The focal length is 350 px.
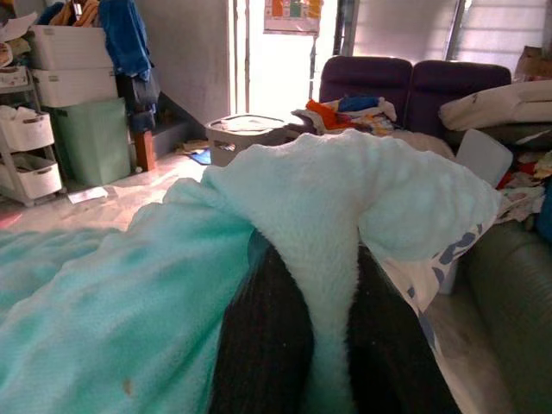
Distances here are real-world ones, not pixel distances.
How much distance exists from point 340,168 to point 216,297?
48 millimetres

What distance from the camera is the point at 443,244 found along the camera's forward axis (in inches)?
5.75

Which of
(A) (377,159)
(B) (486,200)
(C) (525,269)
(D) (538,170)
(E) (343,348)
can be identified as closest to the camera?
(E) (343,348)

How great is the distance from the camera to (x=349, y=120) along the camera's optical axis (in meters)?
2.017

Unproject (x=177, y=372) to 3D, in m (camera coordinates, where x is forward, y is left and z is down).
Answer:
(0.078, 0.022, 0.037)

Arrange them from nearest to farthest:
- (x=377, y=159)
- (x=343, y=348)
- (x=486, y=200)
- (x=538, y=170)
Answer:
(x=343, y=348) → (x=377, y=159) → (x=486, y=200) → (x=538, y=170)

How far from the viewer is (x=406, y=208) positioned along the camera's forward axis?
12.8cm

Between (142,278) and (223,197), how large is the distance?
3.3 cm

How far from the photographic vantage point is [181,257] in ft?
0.314

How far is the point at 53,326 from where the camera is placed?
0.085 metres

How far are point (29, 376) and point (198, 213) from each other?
57 millimetres

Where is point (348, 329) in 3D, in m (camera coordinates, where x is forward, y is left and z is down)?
(0.060, -0.012, 0.022)

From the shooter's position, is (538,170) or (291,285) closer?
(291,285)

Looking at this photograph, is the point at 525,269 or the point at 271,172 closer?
the point at 271,172

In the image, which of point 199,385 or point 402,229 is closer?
point 199,385

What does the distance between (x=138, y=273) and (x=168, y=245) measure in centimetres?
1.4

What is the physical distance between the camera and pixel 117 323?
8.0cm

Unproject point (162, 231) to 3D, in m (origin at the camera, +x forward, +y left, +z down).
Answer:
(0.113, 0.036, 0.009)

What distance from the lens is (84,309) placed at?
86 millimetres

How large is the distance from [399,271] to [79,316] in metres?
0.107

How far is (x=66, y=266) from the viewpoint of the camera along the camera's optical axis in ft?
0.384

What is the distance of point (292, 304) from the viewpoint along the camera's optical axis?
0.198 feet
